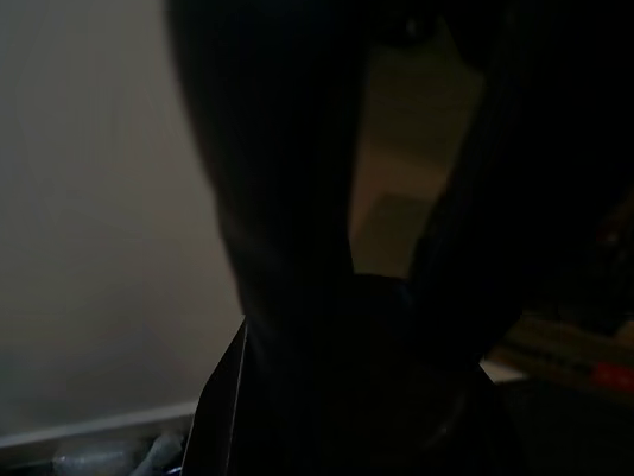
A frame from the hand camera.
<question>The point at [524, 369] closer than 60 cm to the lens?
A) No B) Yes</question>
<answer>A</answer>
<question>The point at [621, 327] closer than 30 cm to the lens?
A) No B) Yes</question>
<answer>A</answer>
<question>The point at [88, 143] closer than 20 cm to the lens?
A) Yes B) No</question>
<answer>B</answer>
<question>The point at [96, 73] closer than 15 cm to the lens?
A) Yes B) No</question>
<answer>B</answer>
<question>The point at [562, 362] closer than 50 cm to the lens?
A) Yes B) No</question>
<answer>B</answer>
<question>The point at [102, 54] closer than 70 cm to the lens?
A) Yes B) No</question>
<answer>A</answer>
